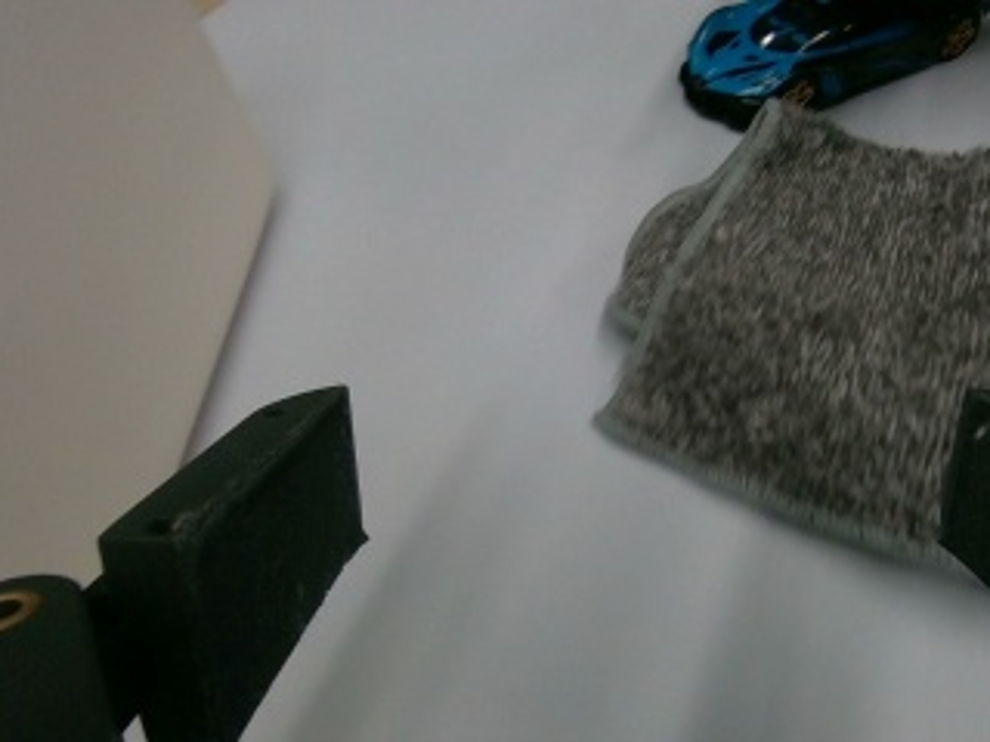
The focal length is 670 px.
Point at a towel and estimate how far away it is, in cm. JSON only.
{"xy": [877, 326], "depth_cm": 20.5}
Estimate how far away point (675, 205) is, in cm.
24.9
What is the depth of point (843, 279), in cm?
22.3
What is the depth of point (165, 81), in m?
0.218
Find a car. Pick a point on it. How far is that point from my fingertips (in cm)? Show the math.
Where the fingertips would meet: at (648, 416), depth ~ 11.4 cm
Car: at (818, 47), depth ~ 29.1 cm
Ahead = object depth - fingertip depth = 29.1 - 11.4 = 17.7 cm
Right of the fingertips ~ 8.9 cm
Down from the fingertips ~ -14.9 cm
Total distance = sqrt(ahead**2 + right**2 + down**2) = sqrt(17.7**2 + 8.9**2 + (-14.9)**2) = 24.8 cm
